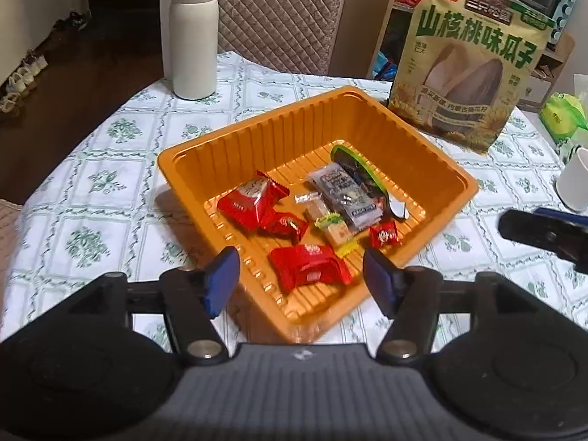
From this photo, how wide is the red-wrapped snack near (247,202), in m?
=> ~0.039m.
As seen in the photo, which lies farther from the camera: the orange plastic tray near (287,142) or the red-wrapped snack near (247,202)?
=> The orange plastic tray.
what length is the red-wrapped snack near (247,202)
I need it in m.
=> ~0.057m.
